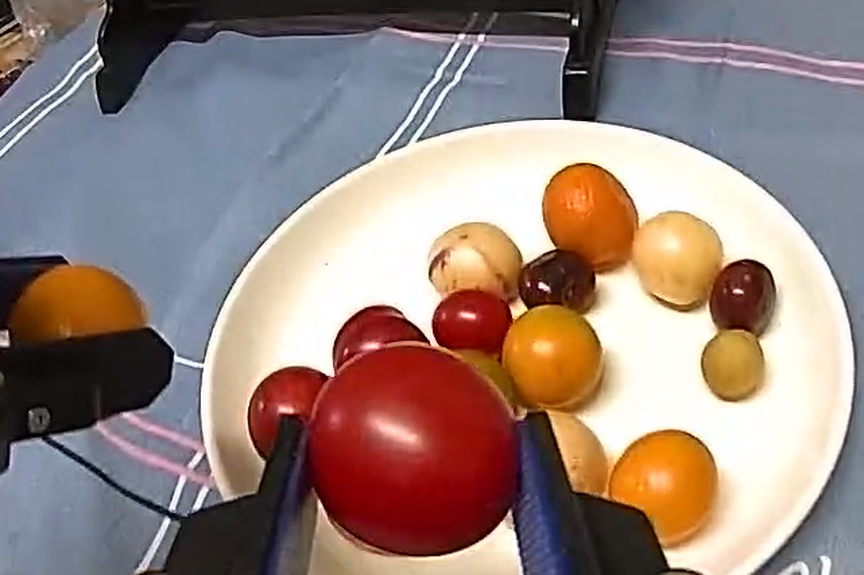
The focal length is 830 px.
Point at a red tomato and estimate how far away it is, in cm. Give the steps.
Pixel: (414, 449)
Edge pixels: (412, 346), (412, 556)
Apparent size = 556 - 346 = 210 px
Physical size ≈ 2.9 cm
Distance from the camera = focal length · physical size / apparent size = 830 · 2.9 / 210 = 11.5 cm
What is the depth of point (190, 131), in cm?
51.4
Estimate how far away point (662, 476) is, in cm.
25.2
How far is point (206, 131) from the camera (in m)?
0.510
